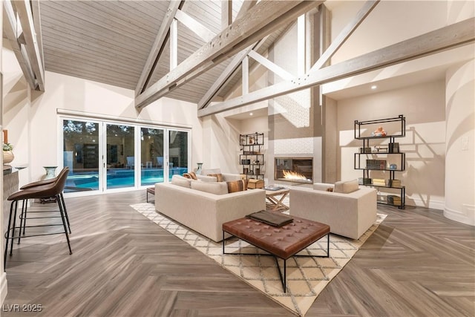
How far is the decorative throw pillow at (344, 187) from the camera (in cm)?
275.6
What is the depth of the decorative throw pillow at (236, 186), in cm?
291.9
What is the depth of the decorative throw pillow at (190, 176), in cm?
462.5
